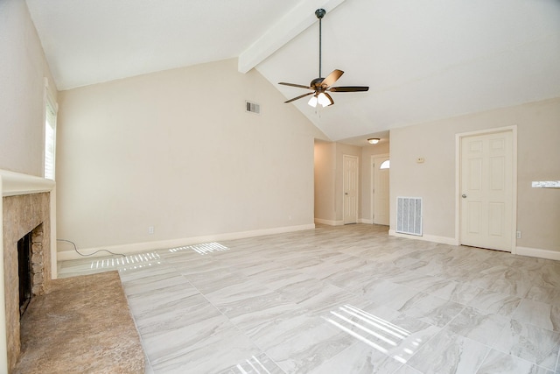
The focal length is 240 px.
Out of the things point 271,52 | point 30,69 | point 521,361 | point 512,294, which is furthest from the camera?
point 271,52

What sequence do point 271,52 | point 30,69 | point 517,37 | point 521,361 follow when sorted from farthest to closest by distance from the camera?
point 271,52 → point 517,37 → point 30,69 → point 521,361

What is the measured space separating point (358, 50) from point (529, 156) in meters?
3.46

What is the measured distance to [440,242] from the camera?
5.14 meters

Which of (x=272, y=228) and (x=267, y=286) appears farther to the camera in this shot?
(x=272, y=228)

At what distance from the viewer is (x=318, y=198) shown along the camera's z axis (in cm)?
795

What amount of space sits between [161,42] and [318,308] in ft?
12.7

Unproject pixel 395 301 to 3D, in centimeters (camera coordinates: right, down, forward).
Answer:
(116, 116, 241)

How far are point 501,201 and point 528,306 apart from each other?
2886 millimetres

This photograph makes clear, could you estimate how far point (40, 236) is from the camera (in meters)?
2.19

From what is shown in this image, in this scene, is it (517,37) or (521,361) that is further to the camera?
(517,37)

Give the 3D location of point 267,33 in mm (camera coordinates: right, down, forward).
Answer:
(-235, -2841, 4426)

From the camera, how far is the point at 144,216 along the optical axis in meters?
4.30

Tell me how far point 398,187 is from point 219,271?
4692 mm

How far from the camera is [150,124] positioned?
14.2ft

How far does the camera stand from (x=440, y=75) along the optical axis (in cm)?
420

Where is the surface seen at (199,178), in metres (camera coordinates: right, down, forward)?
(-1.64, -0.18, 4.89)

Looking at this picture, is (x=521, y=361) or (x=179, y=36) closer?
(x=521, y=361)

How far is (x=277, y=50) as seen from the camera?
496cm

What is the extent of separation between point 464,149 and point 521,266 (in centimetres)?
241

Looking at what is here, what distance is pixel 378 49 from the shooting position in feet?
13.6

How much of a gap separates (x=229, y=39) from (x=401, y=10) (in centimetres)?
273

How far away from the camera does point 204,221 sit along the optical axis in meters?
4.94
